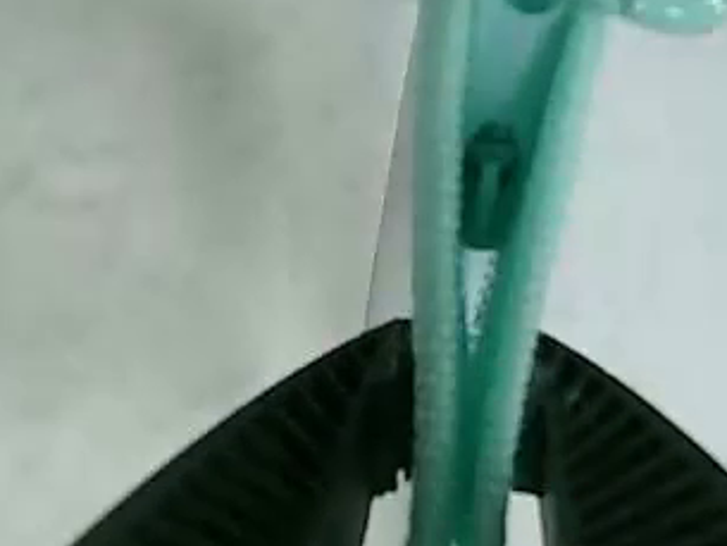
pixel (511, 244) distance from viewpoint: 12.6 centimeters
depth at pixel (308, 146): 36.8 centimeters
direct distance pixel (525, 296)–pixel (213, 473): 4.0 centimeters
pixel (308, 146) to pixel (432, 447) dist: 25.1 centimeters
farther of pixel (525, 296) and pixel (87, 358): pixel (87, 358)
